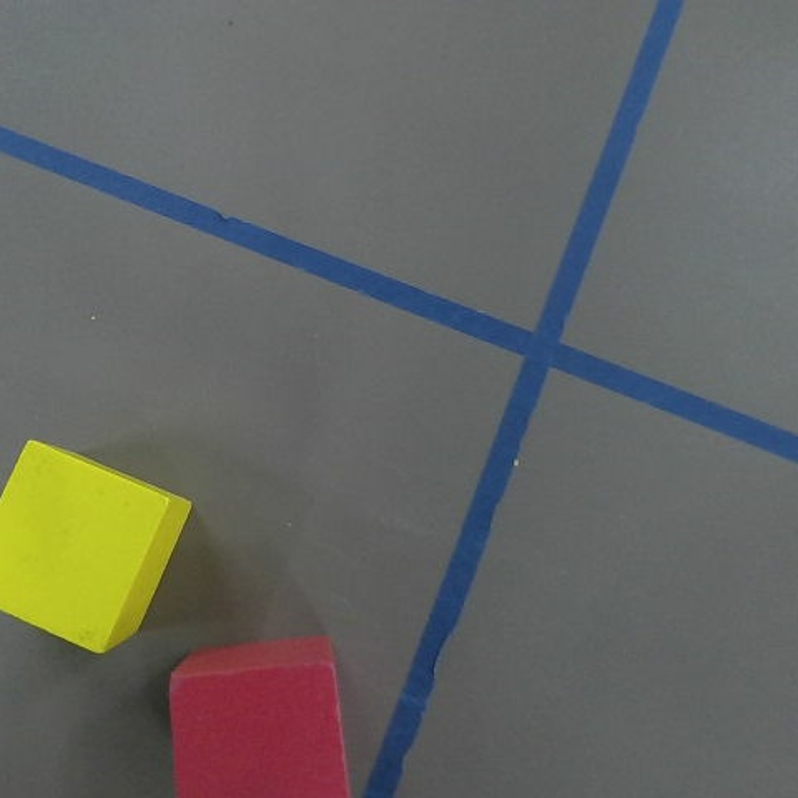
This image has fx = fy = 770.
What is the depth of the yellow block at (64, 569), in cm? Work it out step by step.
Real size ≈ 4.8 cm
Edges: (39, 628), (109, 469)
Size in the image = √((109 − 39)² + (628 − 469)²) = 174 px
Distance from the camera = focal length × real size / size in the image = 770 × 4.8 / 174 = 21.2 cm
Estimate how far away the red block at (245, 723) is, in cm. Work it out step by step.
Real size ≈ 4.5 cm
Edges: (174, 729), (339, 716)
Size in the image = √((339 − 174)² + (729 − 716)²) = 166 px
Distance from the camera = focal length × real size / size in the image = 770 × 4.5 / 166 = 20.9 cm
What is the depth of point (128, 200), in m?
0.295
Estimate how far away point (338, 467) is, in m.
0.273
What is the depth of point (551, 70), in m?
0.296
